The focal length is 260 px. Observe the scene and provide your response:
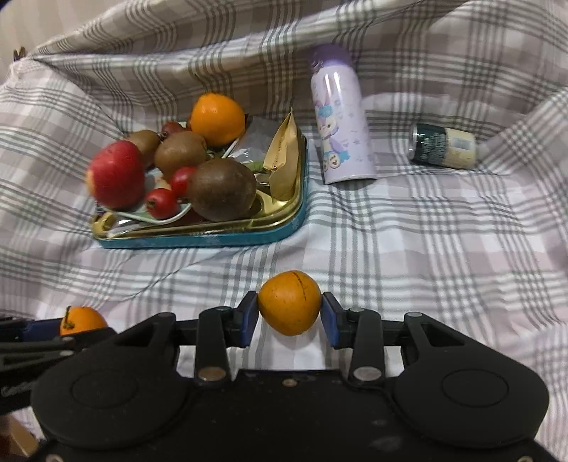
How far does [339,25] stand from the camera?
23.8cm

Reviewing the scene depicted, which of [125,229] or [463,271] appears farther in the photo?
[125,229]

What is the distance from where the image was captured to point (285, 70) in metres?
0.34

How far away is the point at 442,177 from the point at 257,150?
0.790ft

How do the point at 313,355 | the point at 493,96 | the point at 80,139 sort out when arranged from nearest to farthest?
the point at 313,355 < the point at 493,96 < the point at 80,139

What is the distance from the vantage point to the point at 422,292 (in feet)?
0.70

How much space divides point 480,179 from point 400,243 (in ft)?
0.57

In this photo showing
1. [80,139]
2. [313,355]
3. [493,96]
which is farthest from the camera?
[80,139]

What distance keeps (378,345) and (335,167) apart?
0.842ft

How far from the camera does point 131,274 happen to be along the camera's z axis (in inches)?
10.82

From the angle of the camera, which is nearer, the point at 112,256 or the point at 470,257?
the point at 470,257

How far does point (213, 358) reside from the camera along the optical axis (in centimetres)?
6.3

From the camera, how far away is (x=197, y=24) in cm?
28.6

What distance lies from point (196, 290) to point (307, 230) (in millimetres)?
126

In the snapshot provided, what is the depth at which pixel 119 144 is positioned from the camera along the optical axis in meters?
0.24

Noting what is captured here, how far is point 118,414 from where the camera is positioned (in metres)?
0.04

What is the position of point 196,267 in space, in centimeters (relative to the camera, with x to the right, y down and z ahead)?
(-9.8, 3.3, 25.9)

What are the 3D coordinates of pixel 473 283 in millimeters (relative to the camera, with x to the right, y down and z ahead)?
(174, 47, 206)

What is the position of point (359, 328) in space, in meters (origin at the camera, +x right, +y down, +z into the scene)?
(0.023, 0.031, 0.082)

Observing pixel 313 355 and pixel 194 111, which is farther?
pixel 194 111

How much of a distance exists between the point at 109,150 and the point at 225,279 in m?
0.20

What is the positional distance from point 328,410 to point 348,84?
0.34m

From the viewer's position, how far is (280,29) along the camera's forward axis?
27.1cm
